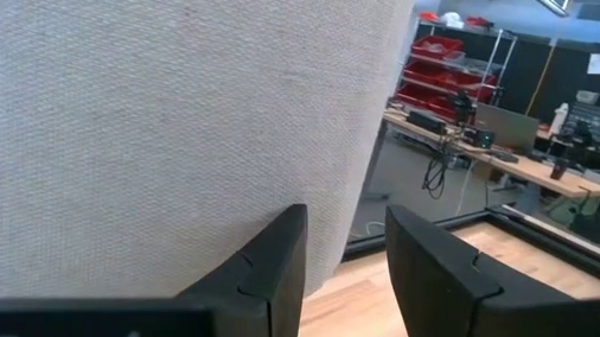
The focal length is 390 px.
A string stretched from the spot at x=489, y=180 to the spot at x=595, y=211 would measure 1.69 meters.
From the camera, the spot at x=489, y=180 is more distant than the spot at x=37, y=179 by 3.32 meters.
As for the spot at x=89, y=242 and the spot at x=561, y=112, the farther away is the spot at x=561, y=112.
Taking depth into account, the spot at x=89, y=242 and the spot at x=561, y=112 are 5.31 meters apart.
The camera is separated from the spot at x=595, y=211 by 1.76 meters.
